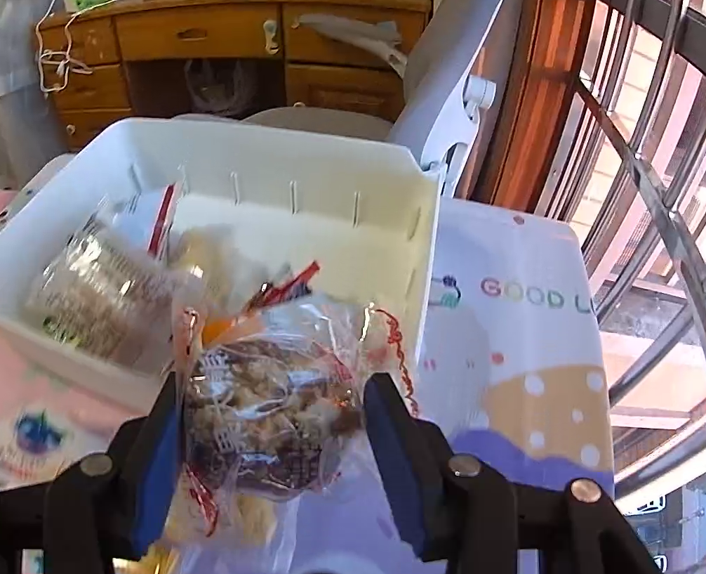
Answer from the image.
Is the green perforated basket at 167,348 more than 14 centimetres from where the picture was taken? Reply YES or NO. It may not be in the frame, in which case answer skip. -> skip
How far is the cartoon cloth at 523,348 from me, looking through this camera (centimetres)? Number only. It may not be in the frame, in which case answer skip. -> 32.5
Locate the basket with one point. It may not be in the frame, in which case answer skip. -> 277,180
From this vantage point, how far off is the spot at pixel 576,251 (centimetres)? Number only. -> 40.4
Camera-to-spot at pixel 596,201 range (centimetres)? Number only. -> 63.5
